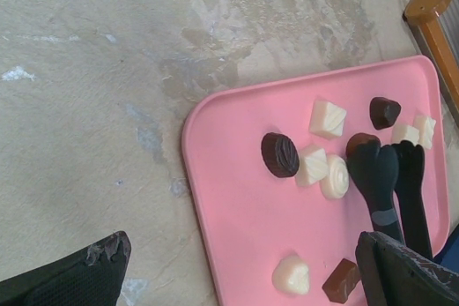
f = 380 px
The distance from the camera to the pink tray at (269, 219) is 288 mm.
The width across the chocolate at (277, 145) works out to 26 mm.
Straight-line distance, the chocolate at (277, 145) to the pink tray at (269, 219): 56 mm.
